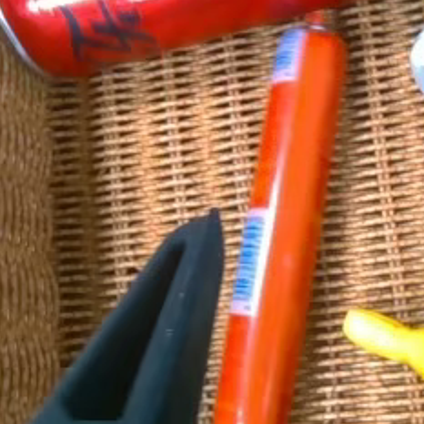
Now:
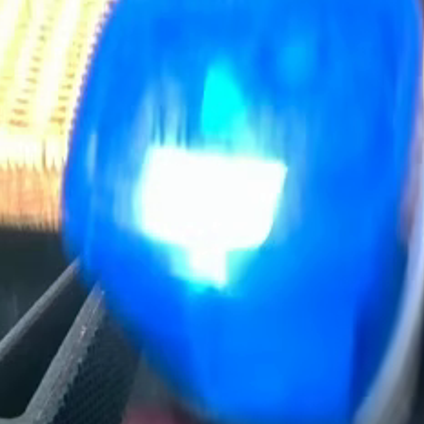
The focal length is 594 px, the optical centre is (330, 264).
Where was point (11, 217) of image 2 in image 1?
out of view
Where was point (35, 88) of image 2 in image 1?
out of view
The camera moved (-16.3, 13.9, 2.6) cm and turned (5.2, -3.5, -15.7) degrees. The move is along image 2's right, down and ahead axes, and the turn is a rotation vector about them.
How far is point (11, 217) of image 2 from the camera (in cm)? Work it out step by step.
In image 1: out of view, so can't triangulate
Depth ≈ 23.6 cm
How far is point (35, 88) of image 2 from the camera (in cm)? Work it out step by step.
In image 1: out of view, so can't triangulate
Depth ≈ 25.0 cm
